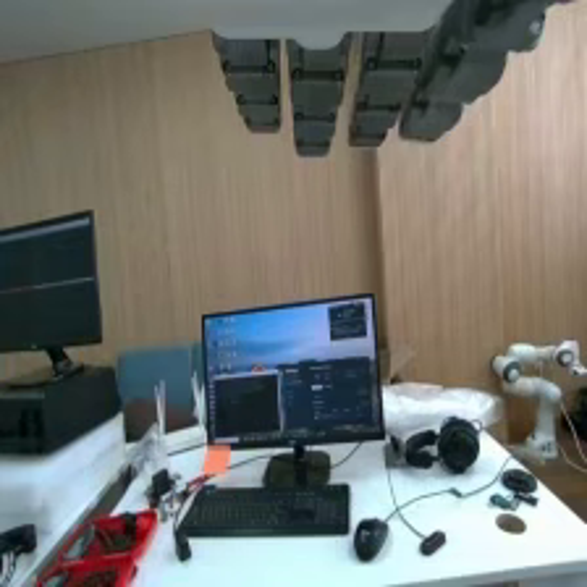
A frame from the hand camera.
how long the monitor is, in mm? Roughly 537 mm at its longest.
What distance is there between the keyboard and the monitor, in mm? Around 301 mm, point to point.
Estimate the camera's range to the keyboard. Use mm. 932 mm from the camera.
